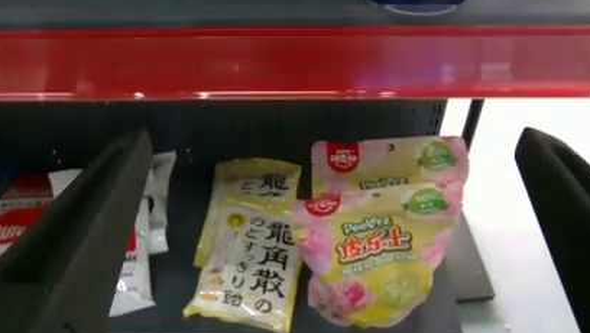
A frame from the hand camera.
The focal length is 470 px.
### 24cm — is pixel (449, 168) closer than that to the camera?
No

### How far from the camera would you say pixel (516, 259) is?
127.8cm

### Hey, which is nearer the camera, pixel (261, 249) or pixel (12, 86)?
Pixel (12, 86)

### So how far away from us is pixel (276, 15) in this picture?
26.4cm

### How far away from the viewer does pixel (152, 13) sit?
26.8cm

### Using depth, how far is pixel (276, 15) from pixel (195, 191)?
51.6cm

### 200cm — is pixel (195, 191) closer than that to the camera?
Yes

